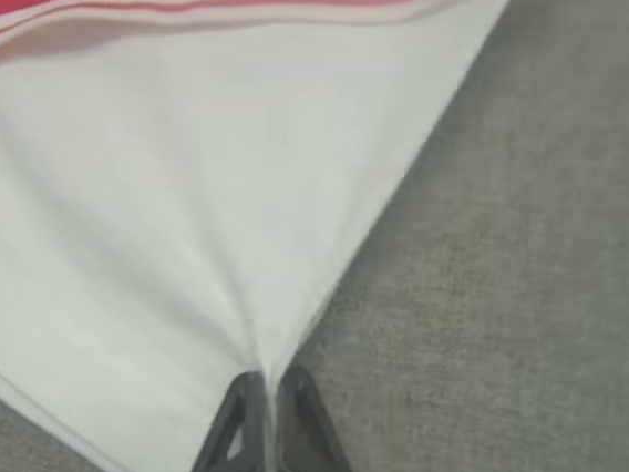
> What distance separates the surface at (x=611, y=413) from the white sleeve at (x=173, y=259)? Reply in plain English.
Going straight from the surface at (x=611, y=413) to the white sleeve at (x=173, y=259) covers 7.8 cm.
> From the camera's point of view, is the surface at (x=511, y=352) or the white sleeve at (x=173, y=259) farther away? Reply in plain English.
Given the white sleeve at (x=173, y=259) and the surface at (x=511, y=352), the farther one from the lens is the white sleeve at (x=173, y=259).
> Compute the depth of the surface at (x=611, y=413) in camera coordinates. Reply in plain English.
From the lens, the surface at (x=611, y=413) is about 7.8 cm away.
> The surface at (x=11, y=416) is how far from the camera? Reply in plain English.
Looking through the camera, the surface at (x=11, y=416) is about 9.9 cm away.
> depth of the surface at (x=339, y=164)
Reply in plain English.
The range from the camera to the surface at (x=339, y=164) is 11.0 cm.
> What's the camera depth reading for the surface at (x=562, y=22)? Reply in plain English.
In this image, the depth of the surface at (x=562, y=22) is roughly 11.7 cm.
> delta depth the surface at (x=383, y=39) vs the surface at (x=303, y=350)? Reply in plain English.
The additional distance from the camera to the surface at (x=383, y=39), beyond the surface at (x=303, y=350), is 2.7 cm.
